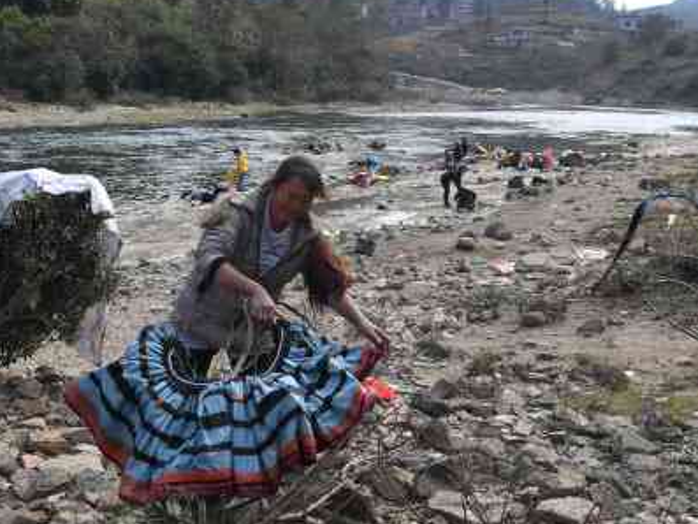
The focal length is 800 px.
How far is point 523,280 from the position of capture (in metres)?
10.4

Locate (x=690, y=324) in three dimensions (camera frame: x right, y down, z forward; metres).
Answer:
(3.14, 0.58, 7.56)

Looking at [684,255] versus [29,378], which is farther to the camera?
[684,255]

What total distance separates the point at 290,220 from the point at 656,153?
114ft

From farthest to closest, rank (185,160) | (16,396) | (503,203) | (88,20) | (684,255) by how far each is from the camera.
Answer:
(88,20), (185,160), (503,203), (684,255), (16,396)

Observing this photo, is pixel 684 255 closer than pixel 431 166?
Yes

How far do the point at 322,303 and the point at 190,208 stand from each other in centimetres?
1593

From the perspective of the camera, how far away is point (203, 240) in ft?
9.87

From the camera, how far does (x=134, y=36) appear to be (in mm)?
59817

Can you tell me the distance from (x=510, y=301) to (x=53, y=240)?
17.5ft

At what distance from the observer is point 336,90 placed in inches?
2878

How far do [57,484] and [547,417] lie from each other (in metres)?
3.11

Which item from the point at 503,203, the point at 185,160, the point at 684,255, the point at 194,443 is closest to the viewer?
the point at 194,443

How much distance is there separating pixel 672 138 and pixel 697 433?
43769 millimetres

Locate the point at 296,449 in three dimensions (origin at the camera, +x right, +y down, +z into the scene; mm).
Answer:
(-173, 609, 2609)

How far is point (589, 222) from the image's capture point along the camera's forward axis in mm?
15489

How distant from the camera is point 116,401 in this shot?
282 centimetres

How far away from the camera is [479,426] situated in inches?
203

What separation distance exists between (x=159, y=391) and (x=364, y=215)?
16081 mm

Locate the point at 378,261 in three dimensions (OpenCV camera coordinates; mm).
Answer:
(457, -14, 12534)

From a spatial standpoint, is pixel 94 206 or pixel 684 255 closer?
pixel 94 206

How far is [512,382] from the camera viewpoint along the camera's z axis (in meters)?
6.24

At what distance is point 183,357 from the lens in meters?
3.13
